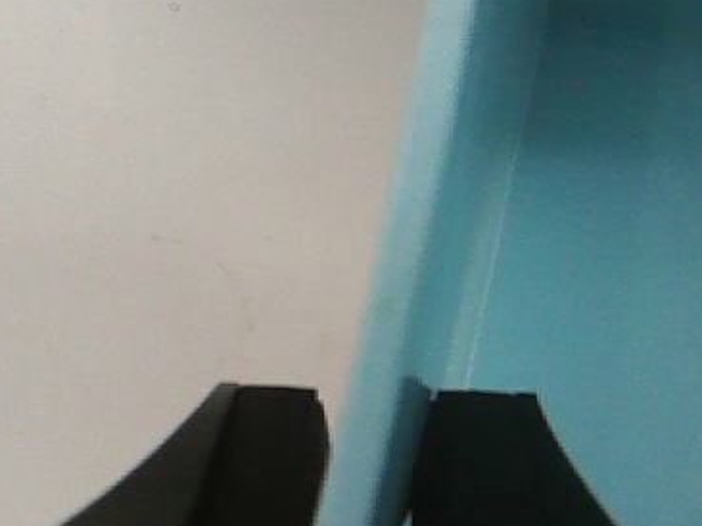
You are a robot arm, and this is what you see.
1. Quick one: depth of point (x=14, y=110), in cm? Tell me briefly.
Measured from the camera, point (x=14, y=110) is 28.8 cm away.
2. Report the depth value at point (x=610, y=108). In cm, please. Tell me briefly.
In camera coordinates, point (x=610, y=108) has a depth of 20.2 cm.
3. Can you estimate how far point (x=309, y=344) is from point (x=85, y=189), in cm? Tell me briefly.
The Euclidean distance from point (x=85, y=189) to point (x=309, y=344) measures 8.1 cm.
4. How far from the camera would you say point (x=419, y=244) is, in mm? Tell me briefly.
In camera coordinates, point (x=419, y=244) has a depth of 98 mm.
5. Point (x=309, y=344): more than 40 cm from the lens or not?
No
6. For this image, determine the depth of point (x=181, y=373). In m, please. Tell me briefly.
Point (x=181, y=373) is at a depth of 0.271 m.
